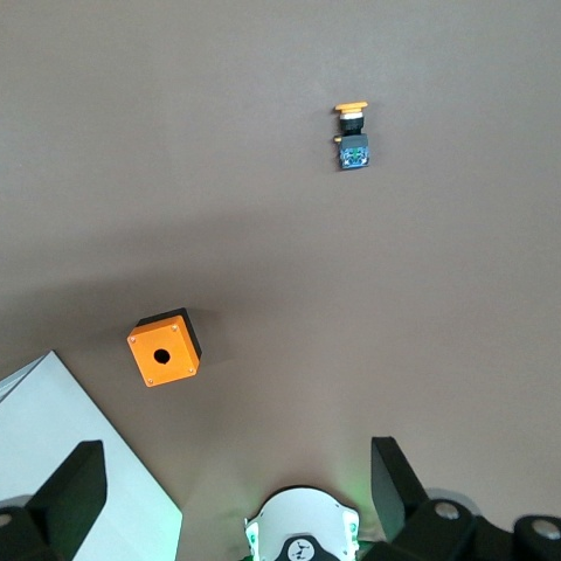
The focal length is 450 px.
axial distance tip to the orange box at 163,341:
0.423 metres
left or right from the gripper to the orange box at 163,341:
left
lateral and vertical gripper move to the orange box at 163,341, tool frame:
left: 0.122 metres, down: 0.067 metres
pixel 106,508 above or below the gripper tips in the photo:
below
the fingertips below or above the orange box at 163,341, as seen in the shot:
below
